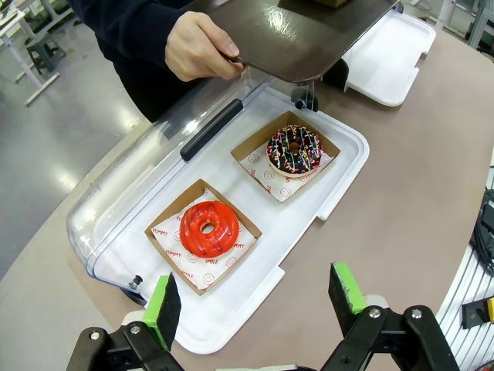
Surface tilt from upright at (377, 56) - 89 degrees
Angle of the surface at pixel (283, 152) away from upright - 80 degrees
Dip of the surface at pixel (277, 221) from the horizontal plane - 1 degree
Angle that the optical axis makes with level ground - 63 degrees
